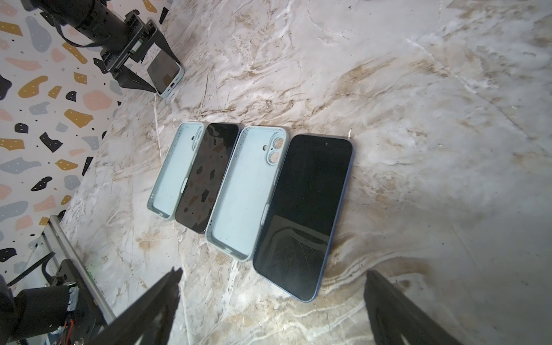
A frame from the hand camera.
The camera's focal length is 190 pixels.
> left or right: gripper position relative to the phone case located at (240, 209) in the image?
Right
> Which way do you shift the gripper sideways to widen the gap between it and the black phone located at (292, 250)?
Left
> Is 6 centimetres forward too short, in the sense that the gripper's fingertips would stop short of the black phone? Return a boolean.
True
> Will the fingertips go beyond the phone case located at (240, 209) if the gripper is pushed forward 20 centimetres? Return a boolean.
True
